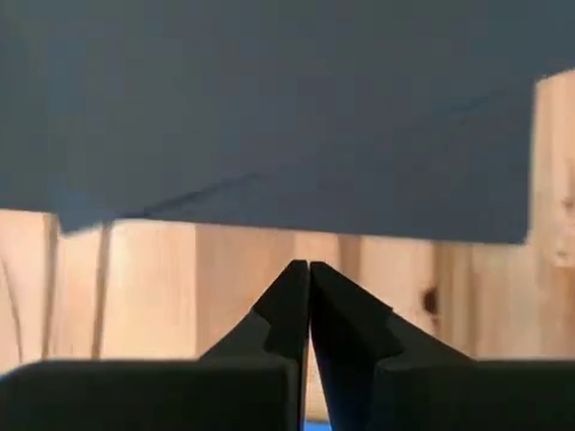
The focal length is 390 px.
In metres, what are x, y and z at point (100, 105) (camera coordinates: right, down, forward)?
(-0.091, -0.053, 0.186)

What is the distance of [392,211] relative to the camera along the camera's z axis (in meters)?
0.144

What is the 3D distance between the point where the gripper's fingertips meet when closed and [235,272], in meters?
0.060

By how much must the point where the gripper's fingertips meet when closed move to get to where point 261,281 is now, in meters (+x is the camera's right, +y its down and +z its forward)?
(-0.018, 0.008, 0.049)

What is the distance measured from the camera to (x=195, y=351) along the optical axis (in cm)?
16.6

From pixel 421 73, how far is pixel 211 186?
0.093 meters

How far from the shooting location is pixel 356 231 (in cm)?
14.8

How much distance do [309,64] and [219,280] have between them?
9.6 cm

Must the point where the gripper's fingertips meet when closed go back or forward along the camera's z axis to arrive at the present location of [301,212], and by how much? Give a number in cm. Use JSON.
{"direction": "forward", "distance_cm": 4.5}

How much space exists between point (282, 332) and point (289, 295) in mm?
16

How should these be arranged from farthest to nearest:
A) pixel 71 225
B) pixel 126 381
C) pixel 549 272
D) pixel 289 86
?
pixel 71 225 → pixel 289 86 → pixel 549 272 → pixel 126 381

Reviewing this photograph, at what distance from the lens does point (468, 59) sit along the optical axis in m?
0.139

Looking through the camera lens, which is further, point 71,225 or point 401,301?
point 71,225

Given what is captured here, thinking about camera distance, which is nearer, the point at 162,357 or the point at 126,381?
the point at 126,381

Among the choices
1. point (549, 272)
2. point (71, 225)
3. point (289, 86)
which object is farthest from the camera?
point (71, 225)

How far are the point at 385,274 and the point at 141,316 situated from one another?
0.109m

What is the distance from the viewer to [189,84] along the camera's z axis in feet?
0.562

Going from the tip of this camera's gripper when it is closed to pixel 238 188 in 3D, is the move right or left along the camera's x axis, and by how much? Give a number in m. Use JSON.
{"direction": "left", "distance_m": 0.027}

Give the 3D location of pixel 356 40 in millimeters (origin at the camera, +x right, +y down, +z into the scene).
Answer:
(26, -67, 151)

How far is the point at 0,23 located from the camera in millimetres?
208

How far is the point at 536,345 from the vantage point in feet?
0.426

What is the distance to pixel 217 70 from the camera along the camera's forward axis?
0.168m

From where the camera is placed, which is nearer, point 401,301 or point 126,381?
point 126,381

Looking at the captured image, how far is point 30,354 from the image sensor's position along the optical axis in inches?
7.61

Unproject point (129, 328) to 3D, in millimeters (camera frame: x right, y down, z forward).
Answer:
(-72, 52, 176)

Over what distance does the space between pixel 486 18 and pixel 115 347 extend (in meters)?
0.202

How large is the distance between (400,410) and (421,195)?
10.2 cm
